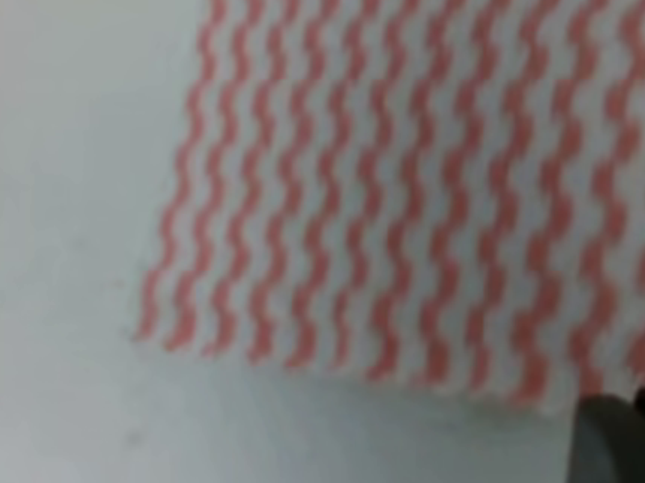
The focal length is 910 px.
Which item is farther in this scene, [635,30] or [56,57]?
[56,57]

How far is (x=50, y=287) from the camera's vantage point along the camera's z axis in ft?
1.058

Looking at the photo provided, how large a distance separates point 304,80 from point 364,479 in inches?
4.96

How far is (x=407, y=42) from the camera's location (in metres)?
0.280

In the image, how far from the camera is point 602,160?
0.248 m

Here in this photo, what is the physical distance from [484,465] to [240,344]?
0.272 feet

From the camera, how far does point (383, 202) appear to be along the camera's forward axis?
0.271 meters

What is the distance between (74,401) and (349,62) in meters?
0.146

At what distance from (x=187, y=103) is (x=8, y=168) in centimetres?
8.3

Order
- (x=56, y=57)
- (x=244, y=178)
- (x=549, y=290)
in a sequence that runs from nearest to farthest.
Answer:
1. (x=549, y=290)
2. (x=244, y=178)
3. (x=56, y=57)

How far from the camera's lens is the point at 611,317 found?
23.7 cm

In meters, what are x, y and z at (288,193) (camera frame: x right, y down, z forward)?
(-0.011, -0.015, 0.286)

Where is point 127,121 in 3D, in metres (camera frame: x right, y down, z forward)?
(-0.069, -0.043, 0.324)

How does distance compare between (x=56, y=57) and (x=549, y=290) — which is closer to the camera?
(x=549, y=290)

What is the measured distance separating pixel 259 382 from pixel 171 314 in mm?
41

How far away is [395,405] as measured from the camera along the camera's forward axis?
0.838 feet

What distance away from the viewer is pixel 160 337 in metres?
0.295

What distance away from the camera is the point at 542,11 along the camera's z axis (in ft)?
0.869

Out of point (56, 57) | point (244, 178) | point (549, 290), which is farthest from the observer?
point (56, 57)

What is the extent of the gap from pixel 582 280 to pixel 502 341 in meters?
0.026

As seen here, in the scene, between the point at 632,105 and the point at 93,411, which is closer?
the point at 632,105

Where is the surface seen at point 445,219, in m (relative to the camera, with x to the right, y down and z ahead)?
(0.035, -0.006, 0.262)

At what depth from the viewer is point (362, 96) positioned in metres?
0.283
